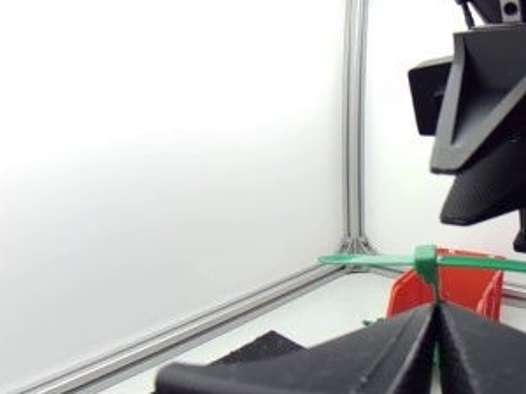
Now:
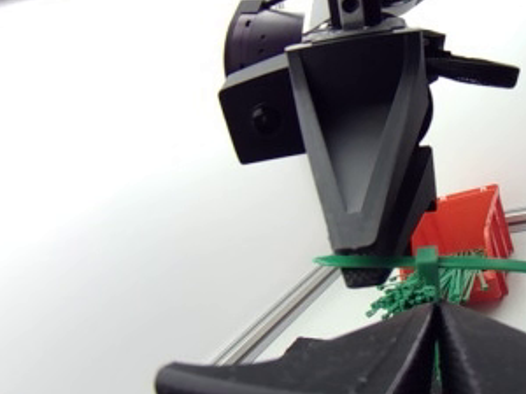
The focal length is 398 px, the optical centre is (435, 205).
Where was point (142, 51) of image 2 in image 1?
[220, 6]
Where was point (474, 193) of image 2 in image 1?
[479, 262]
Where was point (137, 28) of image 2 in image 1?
out of view
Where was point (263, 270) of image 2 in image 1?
[261, 253]
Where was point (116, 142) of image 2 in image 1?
[166, 86]
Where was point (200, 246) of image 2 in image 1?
[211, 211]
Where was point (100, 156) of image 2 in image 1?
[146, 94]
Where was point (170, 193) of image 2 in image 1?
[200, 152]
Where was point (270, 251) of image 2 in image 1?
[274, 237]
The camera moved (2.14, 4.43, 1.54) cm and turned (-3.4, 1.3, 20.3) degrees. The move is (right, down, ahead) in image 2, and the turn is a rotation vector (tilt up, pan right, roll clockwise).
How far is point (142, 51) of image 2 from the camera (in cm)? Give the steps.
Match in image 1: (220, 6)
Lens distortion: too large to triangulate
Depth by eye ≈ 53.1 cm
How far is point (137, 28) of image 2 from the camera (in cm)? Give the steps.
Match in image 1: out of view, so can't triangulate
Depth by eye ≈ 51.7 cm
